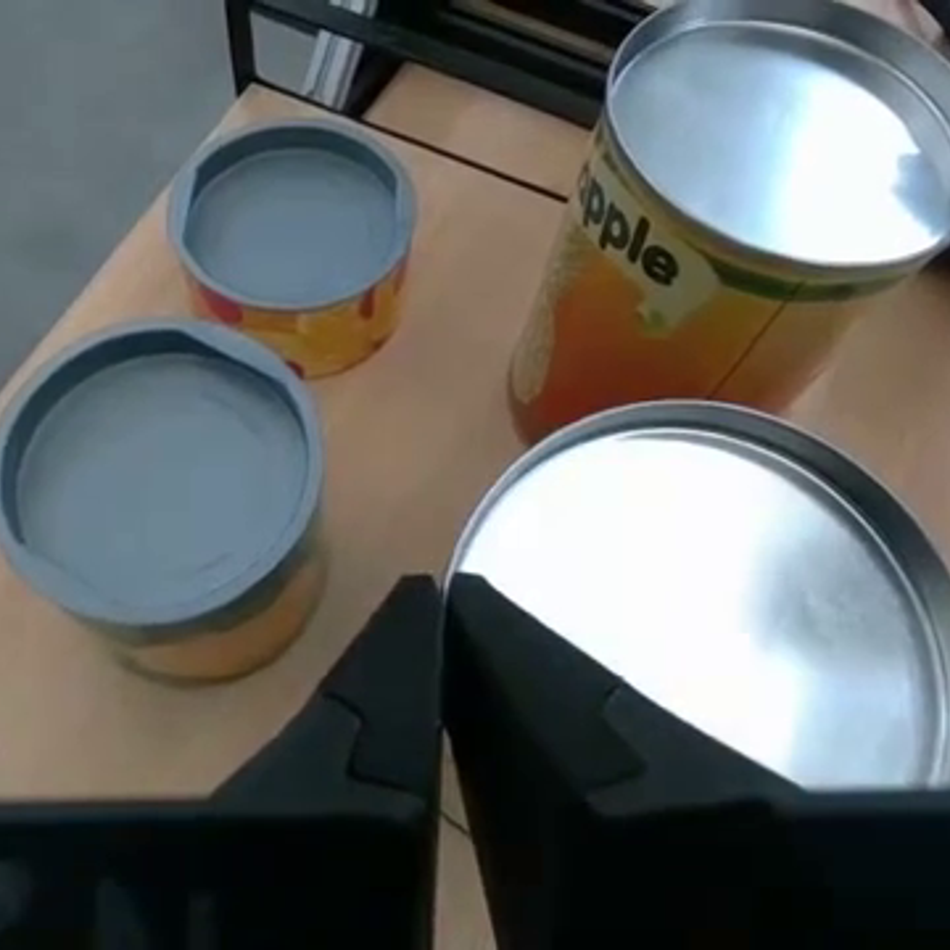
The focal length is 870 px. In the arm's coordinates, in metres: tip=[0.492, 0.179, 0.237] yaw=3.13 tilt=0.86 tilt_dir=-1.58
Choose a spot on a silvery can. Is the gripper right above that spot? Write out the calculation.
Silvery can: at (713, 621)
Going straight down, the gripper lands at: (411, 764)
Gap right in the image ≈ 0.042 m
Gap up in the image ≈ 0.007 m
Image right, in the arm's axes = (cos(yaw), sin(yaw)) = (cos(3.13), sin(3.13)) = (-1.000, 0.012)
Image up, in the arm's axes = (-sin(yaw), cos(yaw)) = (-0.012, -1.000)
Move = gap right × image right + gap up × image up = 0.042 × (-1.000, 0.012) + 0.007 × (-0.012, -1.000) = (-0.042, -0.006) m
Target = tip + move = (0.492, 0.179) + (-0.042, -0.006) = (0.450, 0.173) m
Length of the move = √((-0.042)² + (-0.006)²) = 0.042 m
Lined up (within 0.02 m)? 0.042 ≥ 0.02, so no
